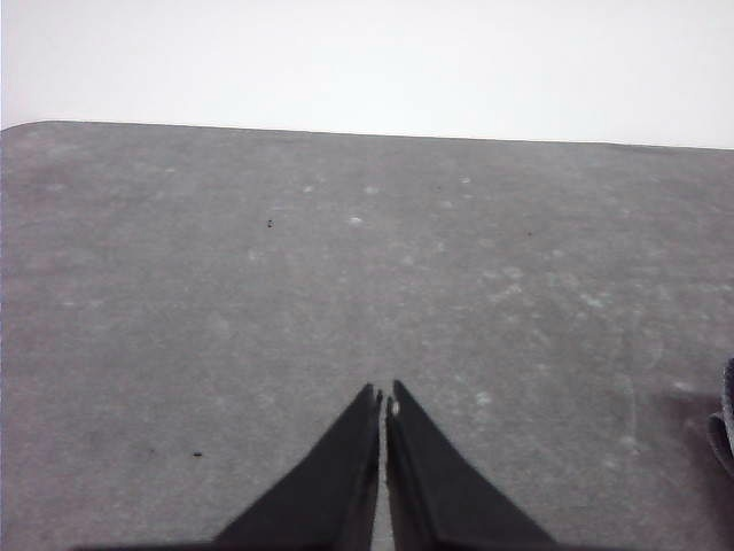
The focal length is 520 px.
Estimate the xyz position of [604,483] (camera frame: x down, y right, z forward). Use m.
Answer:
(0.100, 0.107, 0.251)

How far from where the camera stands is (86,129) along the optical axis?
66.0cm

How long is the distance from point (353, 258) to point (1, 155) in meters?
0.427

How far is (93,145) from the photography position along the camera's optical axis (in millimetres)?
611

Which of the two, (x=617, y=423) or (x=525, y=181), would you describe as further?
(x=525, y=181)

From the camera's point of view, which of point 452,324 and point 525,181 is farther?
point 525,181

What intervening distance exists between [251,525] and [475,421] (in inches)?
8.78

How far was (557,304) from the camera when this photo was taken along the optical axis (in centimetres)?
38.2

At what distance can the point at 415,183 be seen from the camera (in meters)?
0.575

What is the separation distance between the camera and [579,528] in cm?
23.0

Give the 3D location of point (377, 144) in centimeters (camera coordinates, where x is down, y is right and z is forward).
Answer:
(-17.3, -0.5, 68.9)

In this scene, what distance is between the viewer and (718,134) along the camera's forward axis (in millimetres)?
736

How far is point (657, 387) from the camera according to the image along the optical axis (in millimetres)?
312

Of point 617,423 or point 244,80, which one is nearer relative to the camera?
point 617,423

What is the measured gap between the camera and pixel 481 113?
0.696 metres

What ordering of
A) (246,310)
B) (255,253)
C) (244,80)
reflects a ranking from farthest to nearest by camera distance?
(244,80) → (255,253) → (246,310)

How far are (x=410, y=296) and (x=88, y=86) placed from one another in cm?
52.7

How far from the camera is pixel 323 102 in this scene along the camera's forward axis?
0.675 metres

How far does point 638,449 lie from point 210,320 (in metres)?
0.261

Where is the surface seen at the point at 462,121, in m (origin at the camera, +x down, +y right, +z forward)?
(-0.206, 0.108, 0.700)

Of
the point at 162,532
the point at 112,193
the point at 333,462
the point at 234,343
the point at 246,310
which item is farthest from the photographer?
the point at 112,193

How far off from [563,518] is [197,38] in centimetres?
63.3
